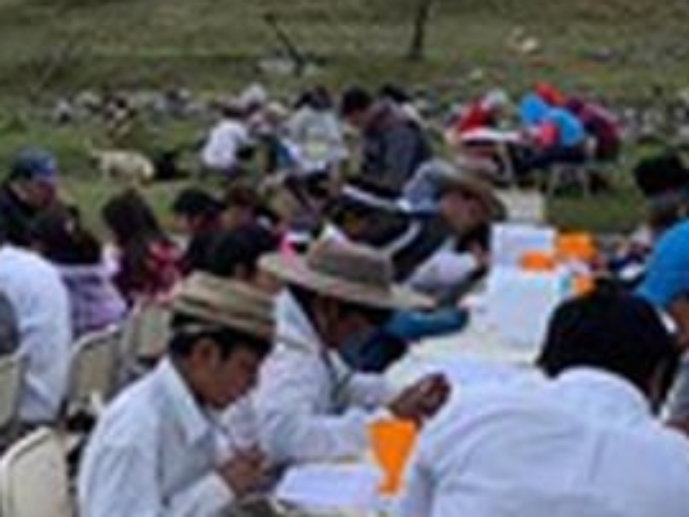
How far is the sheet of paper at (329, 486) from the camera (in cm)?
366.6
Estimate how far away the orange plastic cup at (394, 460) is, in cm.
369.1
